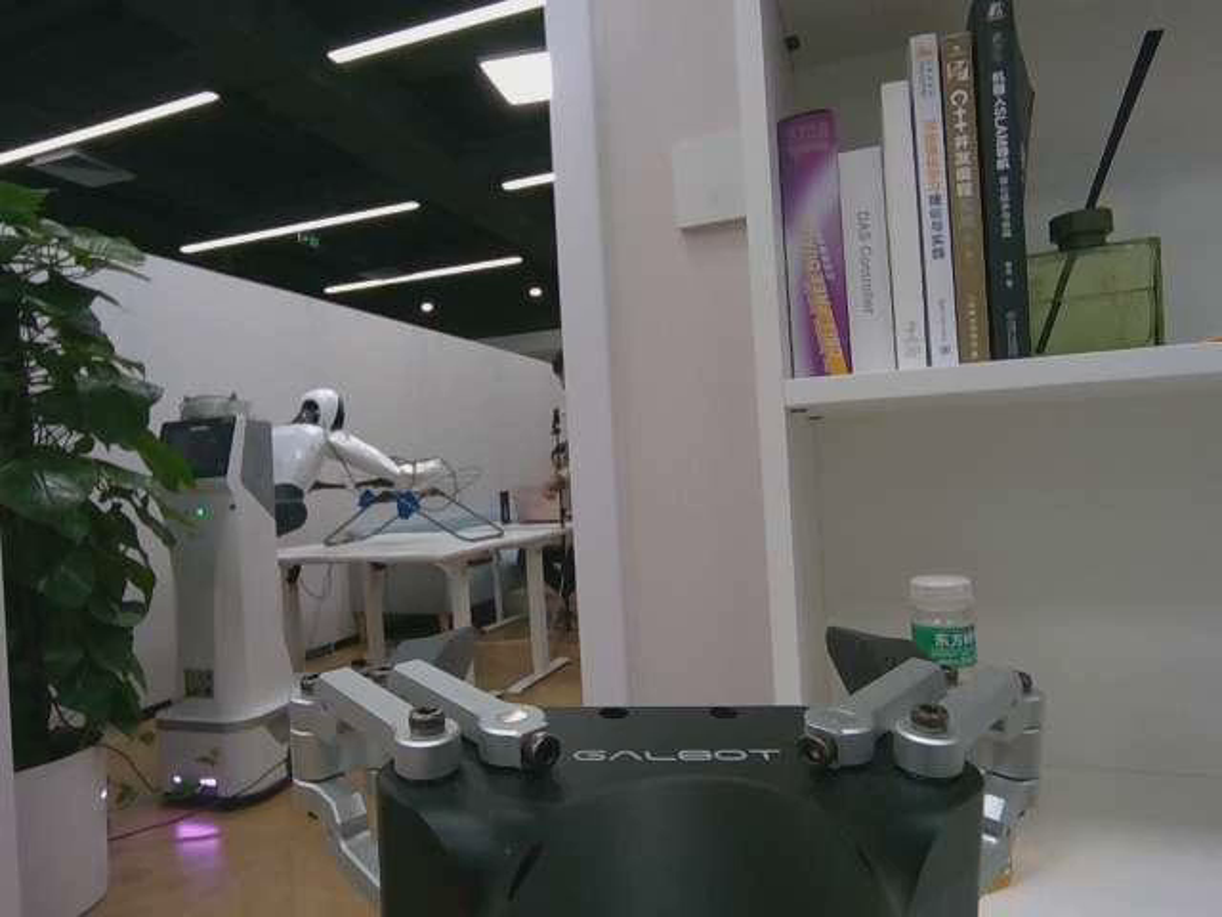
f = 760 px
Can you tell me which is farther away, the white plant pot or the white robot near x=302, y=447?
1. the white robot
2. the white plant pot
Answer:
1
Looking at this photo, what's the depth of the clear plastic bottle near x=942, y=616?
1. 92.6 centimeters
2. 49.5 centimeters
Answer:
2
